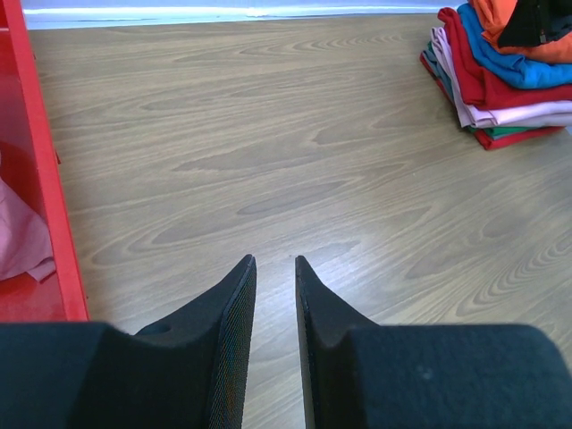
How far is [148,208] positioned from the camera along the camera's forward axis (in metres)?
0.369

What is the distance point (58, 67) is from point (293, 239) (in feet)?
1.133

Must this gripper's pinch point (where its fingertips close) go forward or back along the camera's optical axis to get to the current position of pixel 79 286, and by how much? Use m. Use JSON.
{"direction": "forward", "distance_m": 0.099}

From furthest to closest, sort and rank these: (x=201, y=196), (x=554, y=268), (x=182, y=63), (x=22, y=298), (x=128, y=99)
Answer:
(x=554, y=268), (x=182, y=63), (x=128, y=99), (x=201, y=196), (x=22, y=298)

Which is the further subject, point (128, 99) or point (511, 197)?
point (511, 197)

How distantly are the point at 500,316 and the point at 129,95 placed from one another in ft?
1.777

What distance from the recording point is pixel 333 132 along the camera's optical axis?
494 mm

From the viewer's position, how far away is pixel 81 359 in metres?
0.033

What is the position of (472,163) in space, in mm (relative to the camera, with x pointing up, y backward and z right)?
(89, -556, 294)

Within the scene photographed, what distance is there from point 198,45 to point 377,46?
31.6 cm

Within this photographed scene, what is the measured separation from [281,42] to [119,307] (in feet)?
1.463

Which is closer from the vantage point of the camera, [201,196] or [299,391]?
[299,391]

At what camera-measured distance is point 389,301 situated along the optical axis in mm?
406

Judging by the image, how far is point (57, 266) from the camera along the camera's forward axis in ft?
0.820

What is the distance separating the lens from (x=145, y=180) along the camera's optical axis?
1.251 ft

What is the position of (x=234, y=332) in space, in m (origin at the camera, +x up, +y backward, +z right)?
(-0.030, -0.093, -0.014)

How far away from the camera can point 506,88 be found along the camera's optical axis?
0.515 metres

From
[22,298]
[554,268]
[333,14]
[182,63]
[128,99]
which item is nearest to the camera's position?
[22,298]

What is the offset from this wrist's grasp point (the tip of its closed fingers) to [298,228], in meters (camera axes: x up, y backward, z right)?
(0.008, -0.263, 0.019)

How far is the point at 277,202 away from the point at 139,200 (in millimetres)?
153

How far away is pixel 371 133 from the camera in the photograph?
51.5 cm

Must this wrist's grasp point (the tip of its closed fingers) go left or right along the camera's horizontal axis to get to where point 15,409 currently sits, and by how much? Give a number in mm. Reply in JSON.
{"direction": "left", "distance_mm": 17}

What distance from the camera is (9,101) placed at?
1.225 feet

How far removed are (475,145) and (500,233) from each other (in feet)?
0.526

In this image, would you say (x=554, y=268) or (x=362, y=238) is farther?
(x=554, y=268)

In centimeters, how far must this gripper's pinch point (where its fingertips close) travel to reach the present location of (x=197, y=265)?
22.9

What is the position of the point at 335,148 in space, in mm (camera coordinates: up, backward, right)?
(96, -482, 65)
